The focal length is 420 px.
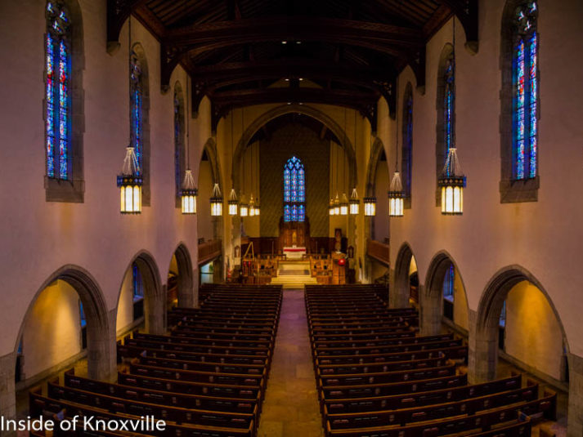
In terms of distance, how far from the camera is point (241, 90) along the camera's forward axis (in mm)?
21326

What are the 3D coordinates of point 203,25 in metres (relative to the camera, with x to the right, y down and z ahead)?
(-2.84, -6.21, 13.39)

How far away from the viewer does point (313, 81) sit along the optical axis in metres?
26.5

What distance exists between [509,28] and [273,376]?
10.9 m

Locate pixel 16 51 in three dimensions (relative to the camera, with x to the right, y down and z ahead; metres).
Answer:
(-5.07, -3.08, 7.70)

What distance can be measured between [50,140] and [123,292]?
947 centimetres

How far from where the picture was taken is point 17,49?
7721 millimetres

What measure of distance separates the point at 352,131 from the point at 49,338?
814 inches

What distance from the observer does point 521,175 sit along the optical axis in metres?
9.55

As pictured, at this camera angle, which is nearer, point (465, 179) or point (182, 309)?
point (465, 179)

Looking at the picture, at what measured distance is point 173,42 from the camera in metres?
14.4

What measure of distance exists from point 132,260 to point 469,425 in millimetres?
9792

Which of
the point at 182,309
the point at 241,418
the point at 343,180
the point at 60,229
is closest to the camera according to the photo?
the point at 241,418

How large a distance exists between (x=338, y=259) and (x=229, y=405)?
18367 millimetres

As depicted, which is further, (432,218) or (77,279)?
(432,218)

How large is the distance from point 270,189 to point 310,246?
18.6 ft

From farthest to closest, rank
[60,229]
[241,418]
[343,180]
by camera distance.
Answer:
[343,180] → [60,229] → [241,418]

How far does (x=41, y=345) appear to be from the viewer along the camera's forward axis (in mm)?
12538

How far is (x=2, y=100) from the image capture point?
24.3 ft

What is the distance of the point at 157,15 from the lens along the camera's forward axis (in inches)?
538

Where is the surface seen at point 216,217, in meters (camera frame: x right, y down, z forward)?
(-4.63, -0.05, 25.62)

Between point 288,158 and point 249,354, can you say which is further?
point 288,158

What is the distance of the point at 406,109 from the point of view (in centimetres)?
1749
